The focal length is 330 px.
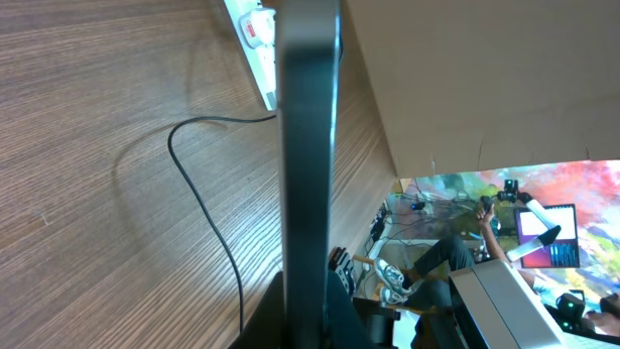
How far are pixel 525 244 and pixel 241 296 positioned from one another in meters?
2.348

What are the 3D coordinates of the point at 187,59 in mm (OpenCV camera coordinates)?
(-161, -151, 423)

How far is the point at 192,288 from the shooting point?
40.4cm

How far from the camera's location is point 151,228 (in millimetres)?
370

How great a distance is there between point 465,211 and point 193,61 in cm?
241.4

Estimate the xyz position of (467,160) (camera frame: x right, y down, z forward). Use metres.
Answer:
(0.409, -0.035, 0.850)

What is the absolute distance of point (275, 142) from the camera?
552 millimetres

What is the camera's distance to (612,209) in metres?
2.115

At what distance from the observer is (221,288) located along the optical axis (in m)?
0.441

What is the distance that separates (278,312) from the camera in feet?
0.230

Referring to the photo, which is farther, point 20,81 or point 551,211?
point 551,211

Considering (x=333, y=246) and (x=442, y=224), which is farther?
(x=442, y=224)

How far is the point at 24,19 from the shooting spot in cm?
29.0

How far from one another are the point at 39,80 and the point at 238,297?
1.125 ft

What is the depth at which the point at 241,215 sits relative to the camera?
478 millimetres

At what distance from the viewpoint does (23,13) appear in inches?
11.41

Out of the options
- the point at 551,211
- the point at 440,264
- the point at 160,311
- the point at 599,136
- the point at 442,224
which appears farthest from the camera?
the point at 442,224

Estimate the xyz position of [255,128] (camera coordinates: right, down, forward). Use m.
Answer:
(-0.086, -0.072, 0.515)

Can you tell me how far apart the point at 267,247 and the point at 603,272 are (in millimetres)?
2847

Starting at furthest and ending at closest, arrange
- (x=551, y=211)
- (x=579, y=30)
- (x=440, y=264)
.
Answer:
(x=551, y=211) > (x=440, y=264) > (x=579, y=30)

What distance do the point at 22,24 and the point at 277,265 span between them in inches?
16.80

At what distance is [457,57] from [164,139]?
660 millimetres

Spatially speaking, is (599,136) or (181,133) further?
(599,136)
